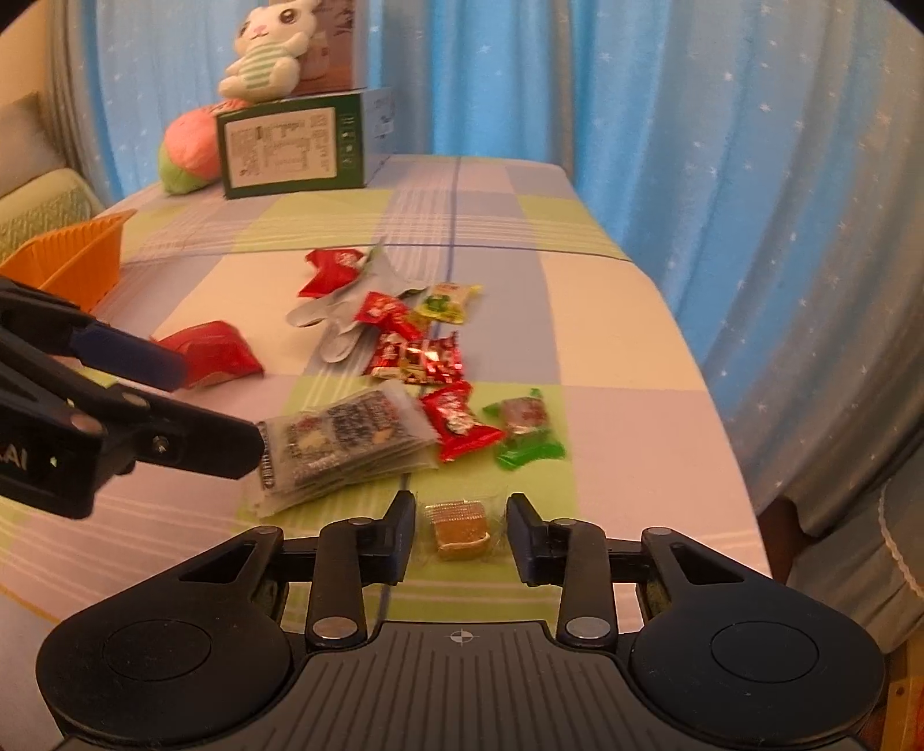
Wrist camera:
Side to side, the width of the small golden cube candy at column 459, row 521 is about 21mm.
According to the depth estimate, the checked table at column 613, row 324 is 288mm from the camera.
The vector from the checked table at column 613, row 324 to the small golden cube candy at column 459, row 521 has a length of 193mm.
